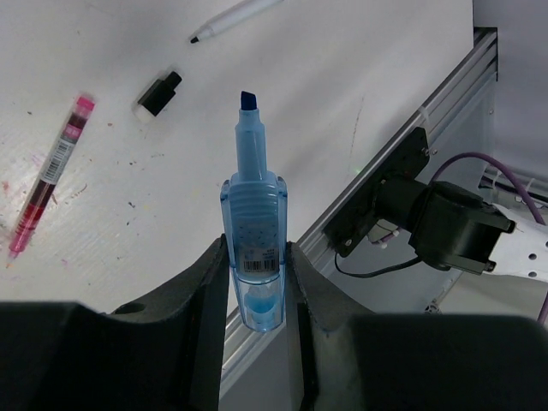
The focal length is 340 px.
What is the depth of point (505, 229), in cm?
32.5
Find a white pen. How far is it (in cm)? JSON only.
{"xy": [206, 30], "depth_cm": 24.0}
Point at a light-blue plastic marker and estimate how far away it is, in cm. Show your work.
Pixel: (253, 197)
Edge pixels: (223, 211), (286, 211)
Size in pixels = 286 - 223 = 63 px
True size ≈ 2.6 cm
Depth = focal length * true size / size in pixels = 340 * 2.6 / 63 = 14.0 cm
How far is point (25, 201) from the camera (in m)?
0.216
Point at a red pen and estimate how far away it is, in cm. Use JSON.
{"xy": [31, 214], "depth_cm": 21.5}
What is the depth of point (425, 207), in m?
0.370
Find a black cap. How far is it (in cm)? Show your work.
Pixel: (160, 93)
Edge pixels: (146, 109), (177, 73)
Size in pixels = sqrt((177 - 146)^2 + (109 - 73)^2) = 48 px
True size ≈ 3.3 cm
Depth = focal length * true size / size in pixels = 340 * 3.3 / 48 = 23.4 cm
